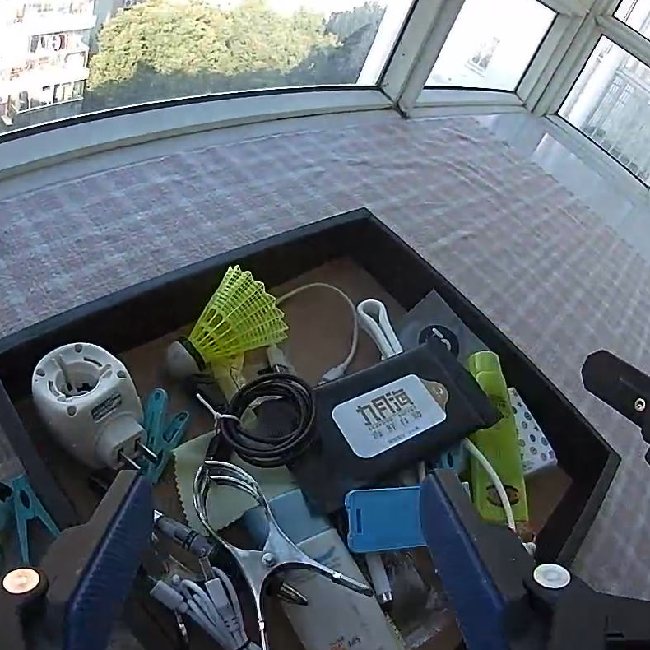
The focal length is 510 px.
[request] In this photo, with respect to the white AQUA bottle, does the metal clip near [263, 541] appear left or right?
[reply] left
[request] Quick check: is the white label more than 0.06 m wide?
[reply] Nope
[request] For reaching the white AQUA bottle, does the yellow shuttlecock go up or down in the picture?
[reply] down
[request] If the black shallow box near [165, 296] were picked up and set down at the white label, which way would it have moved across the image: left or right?
[reply] right
[request] Across the image, toward the yellow shuttlecock, which way does the white AQUA bottle need to go? Left or right?
[reply] left
[request] In the picture, would the blue clip near [25, 513] be moved right or left to get to the black shallow box near [165, 296]?
[reply] right
[request] Starting from the metal clip near [263, 541], which way in the image do you go to reach the white label: up or down?
[reply] up
